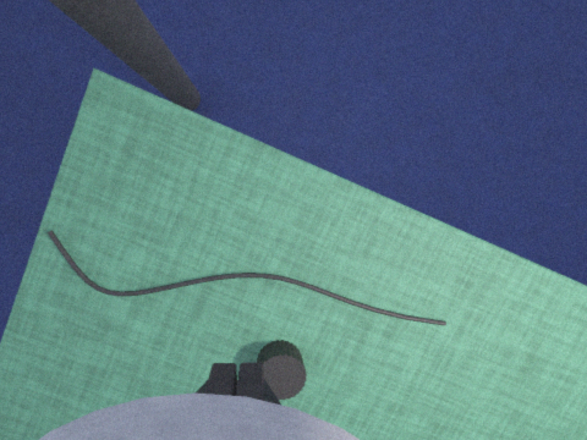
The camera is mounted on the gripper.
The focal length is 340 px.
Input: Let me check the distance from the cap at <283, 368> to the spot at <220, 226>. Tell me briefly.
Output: About 6.5 inches.
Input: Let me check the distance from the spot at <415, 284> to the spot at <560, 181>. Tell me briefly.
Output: About 53.2 inches.
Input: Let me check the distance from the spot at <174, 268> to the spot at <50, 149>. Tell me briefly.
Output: About 43.8 inches.
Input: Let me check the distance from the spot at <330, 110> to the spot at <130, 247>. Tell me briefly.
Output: About 40.7 inches.
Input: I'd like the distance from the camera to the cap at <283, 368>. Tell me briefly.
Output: 14.0 inches from the camera.
